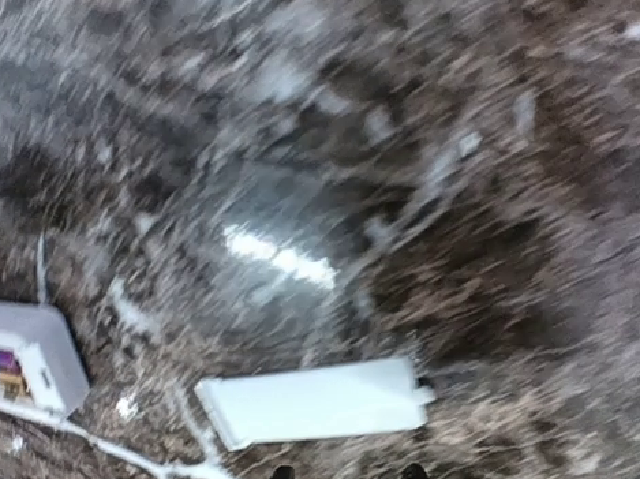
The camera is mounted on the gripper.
**Question:** what is distance of the surface at (229, 358) to the camera
Use meters. Answer in JSON.
**Answer:** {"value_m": 0.127}

**Question:** Looking at this photo, what's the depth of the surface at (212, 404) (meters)? Answer in JSON.
**Answer:** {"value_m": 0.135}

**Question:** I want the one farther from the camera, the surface at (3, 296) or the surface at (491, 197). Answer in JSON.
**Answer:** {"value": "surface at (3, 296)"}

**Question:** How far from the camera would you say the surface at (74, 3) is (meters)? Answer in JSON.
**Answer:** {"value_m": 0.100}

**Question:** What's the depth to the surface at (158, 254) (meters)? Answer in JSON.
**Answer:** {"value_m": 0.120}

